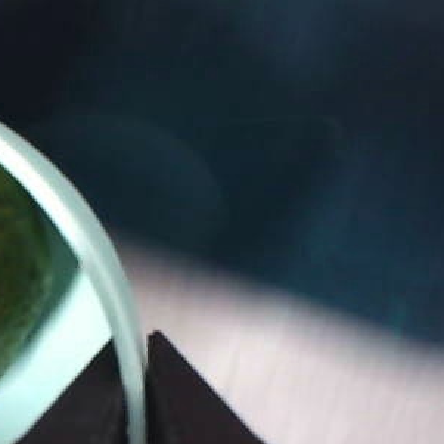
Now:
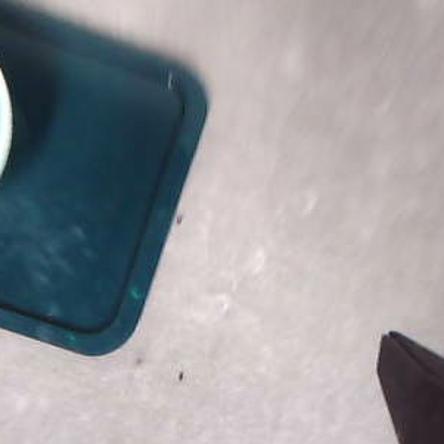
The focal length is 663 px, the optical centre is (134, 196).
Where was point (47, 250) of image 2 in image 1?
[350, 151]
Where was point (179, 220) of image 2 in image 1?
out of view
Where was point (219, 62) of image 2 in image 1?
out of view
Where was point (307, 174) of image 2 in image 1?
out of view
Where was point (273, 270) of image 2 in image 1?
out of view
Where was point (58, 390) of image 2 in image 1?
[371, 409]
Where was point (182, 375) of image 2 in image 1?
out of view
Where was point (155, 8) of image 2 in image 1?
out of view
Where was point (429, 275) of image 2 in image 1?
out of view
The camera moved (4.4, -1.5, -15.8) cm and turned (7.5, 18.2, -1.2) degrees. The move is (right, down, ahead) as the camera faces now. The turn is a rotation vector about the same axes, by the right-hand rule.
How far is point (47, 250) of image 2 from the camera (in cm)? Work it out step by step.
Match in image 1: (350, 151)
Lens distortion: small
Corrected for the turn = (350, 151) rotated by (-7.5, -18.2, 1.2) degrees = (132, 241)
Disparity in x = 132 - 47 = 85 px
Pixels from centre = 132 - 134 = -2 px
Depth = (focal length * move right - pixels from centre * move ahead) / disparity = (663 * 4.4 - (-2) * (-15.8)) / 85 = (2917.2 - 31.6) / 85 = 2885.6 / 85 = 33.9 cm
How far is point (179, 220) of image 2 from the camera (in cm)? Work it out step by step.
Match in image 1: out of view, so can't triangulate
Estimated depth: about 36.1 cm
